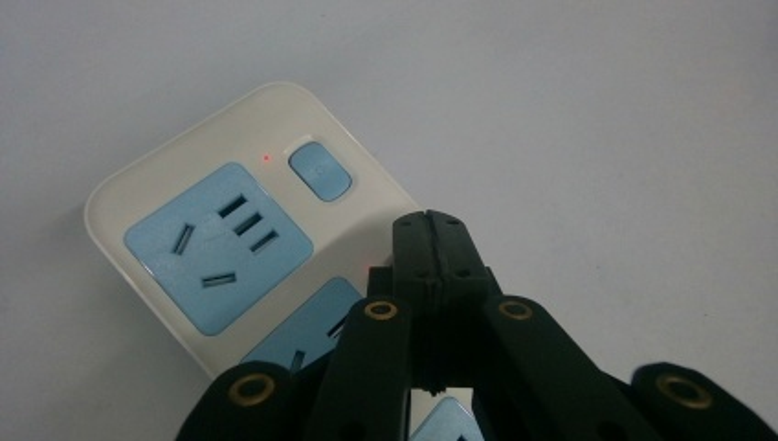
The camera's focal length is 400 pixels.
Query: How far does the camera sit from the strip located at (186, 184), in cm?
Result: 10.3 centimeters.
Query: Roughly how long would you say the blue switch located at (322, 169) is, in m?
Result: 0.018 meters.
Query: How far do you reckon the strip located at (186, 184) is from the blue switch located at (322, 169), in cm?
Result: 3.5 centimeters.
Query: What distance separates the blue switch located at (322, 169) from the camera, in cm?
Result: 11.3 centimeters.
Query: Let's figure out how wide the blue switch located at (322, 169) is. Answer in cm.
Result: 1.1 centimeters.
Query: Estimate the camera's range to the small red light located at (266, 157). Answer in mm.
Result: 110 millimeters.
